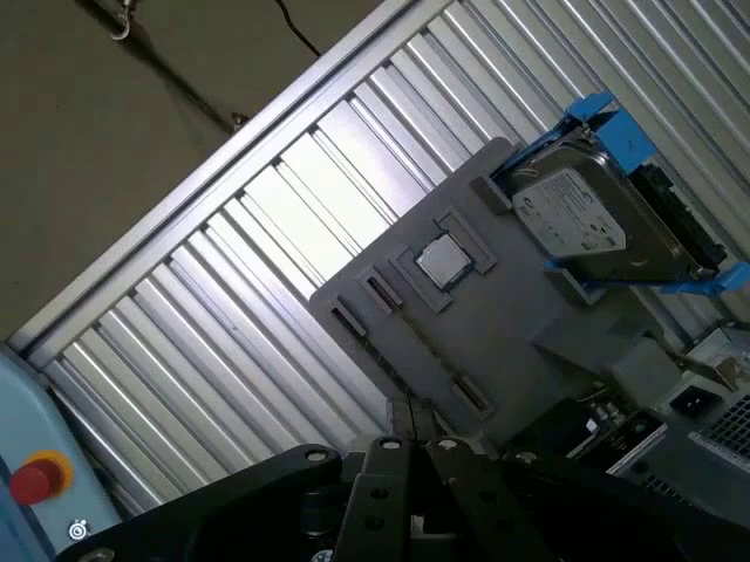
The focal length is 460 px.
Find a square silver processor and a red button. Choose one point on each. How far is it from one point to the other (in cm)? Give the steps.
Square silver processor: pixel (443, 260), depth ≈ 35.6 cm
Red button: pixel (38, 480), depth ≈ 32.6 cm
Difference across the image ≈ 33.2 cm
Depth difference = 35.6 − 32.6 = 3.0 cm
Straight-line distance = √(difference across the image² + depth difference²) = √(33.2² + 3.0²) = 33.3 cm
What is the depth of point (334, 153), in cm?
37.1
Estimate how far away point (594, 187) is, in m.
0.245
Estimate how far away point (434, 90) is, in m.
0.370
